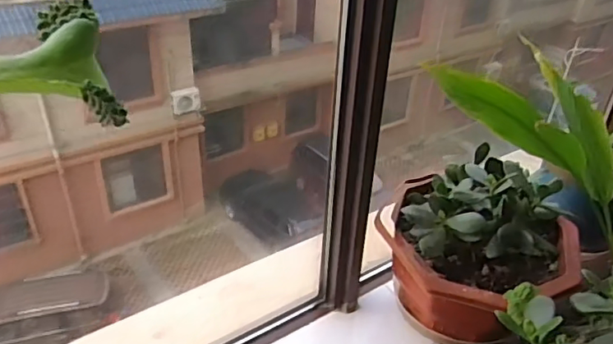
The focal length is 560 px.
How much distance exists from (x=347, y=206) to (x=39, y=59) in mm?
462

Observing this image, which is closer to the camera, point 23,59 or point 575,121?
point 23,59

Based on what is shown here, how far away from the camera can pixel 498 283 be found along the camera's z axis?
703 millimetres

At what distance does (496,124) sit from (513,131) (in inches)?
0.89

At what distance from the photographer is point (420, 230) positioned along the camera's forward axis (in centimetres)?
72.4

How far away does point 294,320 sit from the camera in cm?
81.4

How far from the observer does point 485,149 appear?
793 millimetres

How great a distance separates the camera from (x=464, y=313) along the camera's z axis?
29.03 inches

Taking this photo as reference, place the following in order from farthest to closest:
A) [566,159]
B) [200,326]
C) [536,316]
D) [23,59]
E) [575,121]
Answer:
[200,326]
[575,121]
[566,159]
[536,316]
[23,59]

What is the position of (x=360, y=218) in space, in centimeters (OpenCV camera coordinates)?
(7.3, 6.3, 73.9)

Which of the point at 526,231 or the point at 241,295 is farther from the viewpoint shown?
the point at 241,295

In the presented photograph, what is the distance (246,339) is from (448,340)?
0.929 ft

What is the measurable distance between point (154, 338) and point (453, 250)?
1.461 feet

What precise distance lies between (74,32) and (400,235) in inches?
19.84

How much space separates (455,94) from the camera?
0.622 metres

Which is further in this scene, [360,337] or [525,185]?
[360,337]

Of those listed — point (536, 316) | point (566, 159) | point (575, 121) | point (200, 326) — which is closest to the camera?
point (536, 316)

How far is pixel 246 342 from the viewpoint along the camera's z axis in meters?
0.779

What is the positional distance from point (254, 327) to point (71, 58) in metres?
0.528

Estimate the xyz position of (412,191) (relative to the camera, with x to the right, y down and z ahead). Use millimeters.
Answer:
(152, 29, 793)

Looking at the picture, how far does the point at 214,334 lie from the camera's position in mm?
780

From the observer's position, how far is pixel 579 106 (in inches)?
28.53

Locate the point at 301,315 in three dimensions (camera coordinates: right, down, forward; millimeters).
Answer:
(-6, 213, 818)
